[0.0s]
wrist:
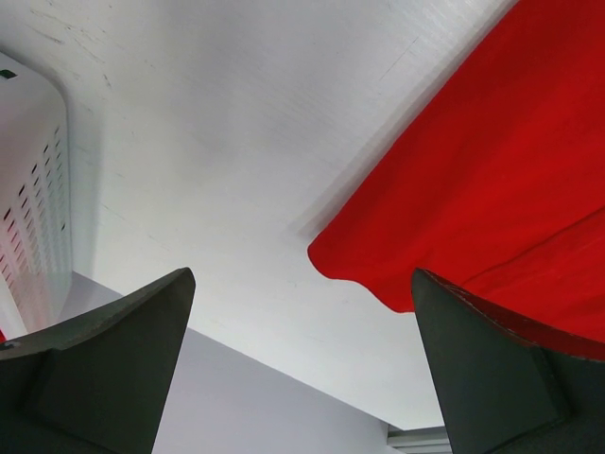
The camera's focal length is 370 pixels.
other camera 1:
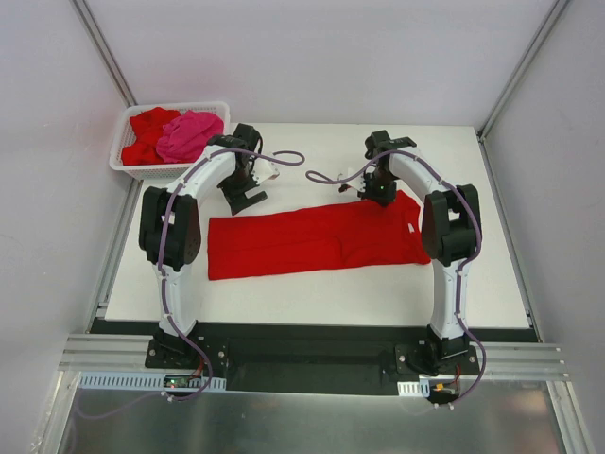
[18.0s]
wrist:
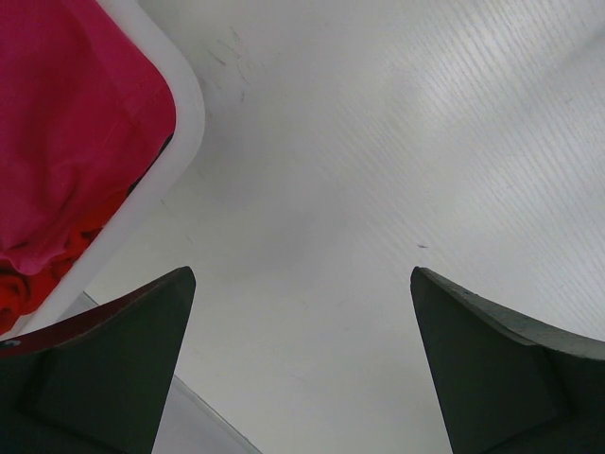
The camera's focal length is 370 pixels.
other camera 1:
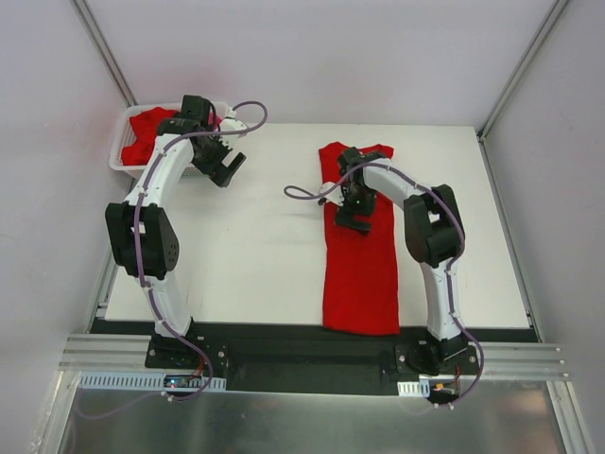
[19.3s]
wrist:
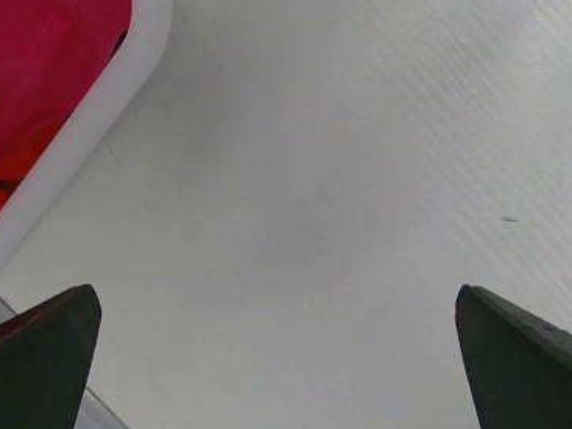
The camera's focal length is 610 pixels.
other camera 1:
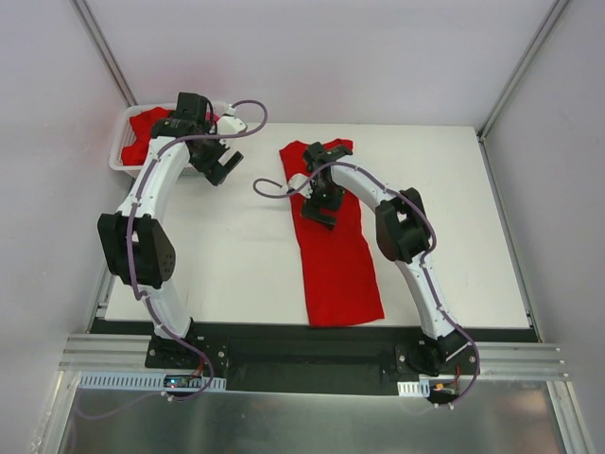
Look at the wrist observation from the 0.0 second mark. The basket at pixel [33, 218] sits 20.1 cm from the camera.
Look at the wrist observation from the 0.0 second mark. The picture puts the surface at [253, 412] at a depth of 47.0 cm.
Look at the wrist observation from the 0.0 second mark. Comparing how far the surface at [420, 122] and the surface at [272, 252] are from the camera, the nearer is the surface at [420, 122].
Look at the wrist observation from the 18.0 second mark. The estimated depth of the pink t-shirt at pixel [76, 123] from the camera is 19.6 cm.
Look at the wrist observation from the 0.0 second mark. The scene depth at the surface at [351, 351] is 34.8 cm.
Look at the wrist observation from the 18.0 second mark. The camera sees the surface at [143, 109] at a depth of 17.5 cm.
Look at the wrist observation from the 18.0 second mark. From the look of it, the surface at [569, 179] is 25.0 cm from the camera.
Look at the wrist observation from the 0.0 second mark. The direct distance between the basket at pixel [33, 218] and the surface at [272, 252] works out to 14.2 cm.
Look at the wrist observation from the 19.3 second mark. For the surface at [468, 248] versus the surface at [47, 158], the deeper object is the surface at [468, 248].
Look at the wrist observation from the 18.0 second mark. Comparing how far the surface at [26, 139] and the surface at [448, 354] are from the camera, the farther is the surface at [26, 139].
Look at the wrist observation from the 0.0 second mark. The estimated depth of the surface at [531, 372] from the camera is 6.9 cm.
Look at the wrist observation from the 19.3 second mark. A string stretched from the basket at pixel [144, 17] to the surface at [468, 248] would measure 19.5 cm.
